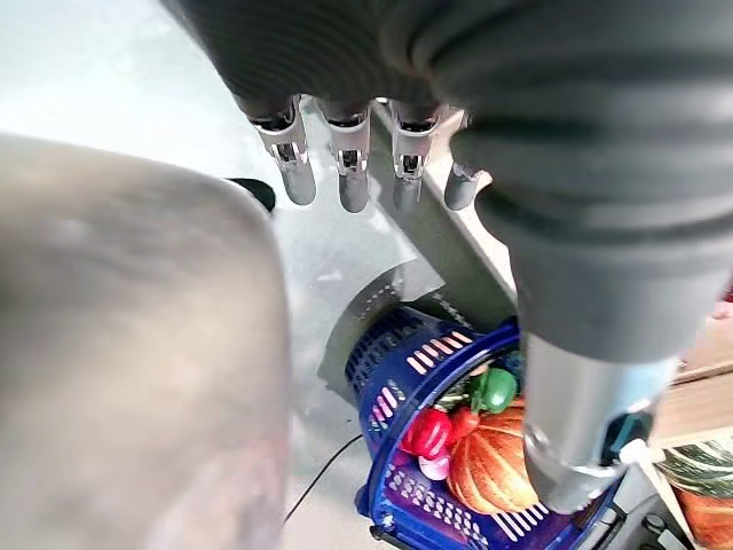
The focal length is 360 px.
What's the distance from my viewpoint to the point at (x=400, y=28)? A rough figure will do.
86 millimetres

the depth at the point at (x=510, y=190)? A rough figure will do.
94 millimetres

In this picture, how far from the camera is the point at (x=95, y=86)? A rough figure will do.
512 millimetres

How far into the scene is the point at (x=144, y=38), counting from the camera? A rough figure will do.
513 millimetres

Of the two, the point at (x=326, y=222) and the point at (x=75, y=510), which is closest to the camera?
the point at (x=75, y=510)

